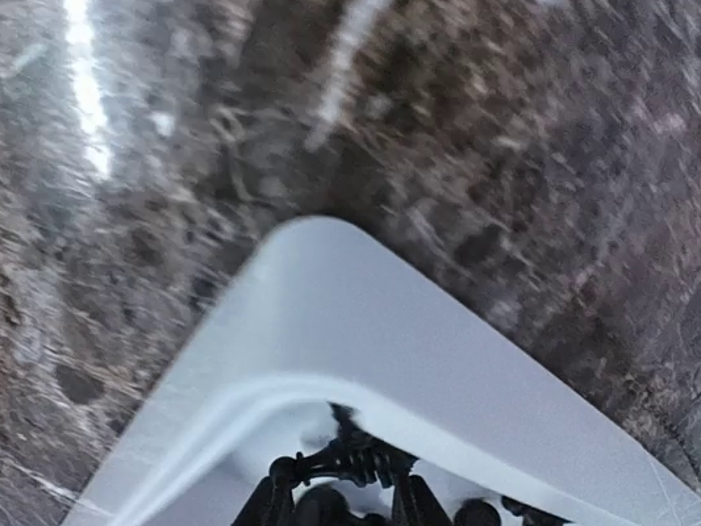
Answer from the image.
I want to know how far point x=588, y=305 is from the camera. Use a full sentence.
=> Measured from the camera, point x=588, y=305 is 0.092 metres away.
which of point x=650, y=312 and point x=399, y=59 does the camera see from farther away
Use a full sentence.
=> Of point x=650, y=312 and point x=399, y=59, the more distant from the viewpoint is point x=650, y=312.
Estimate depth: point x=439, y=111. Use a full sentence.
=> The range from the camera to point x=439, y=111 is 0.071 metres.
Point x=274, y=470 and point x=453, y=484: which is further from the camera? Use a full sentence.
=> Of point x=274, y=470 and point x=453, y=484, the more remote from the camera is point x=453, y=484.
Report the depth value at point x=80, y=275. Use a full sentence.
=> The z-distance from the camera to point x=80, y=275 is 0.086 metres.
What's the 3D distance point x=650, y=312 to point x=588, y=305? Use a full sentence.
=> The estimated distance from point x=588, y=305 to point x=650, y=312 is 0.020 metres.
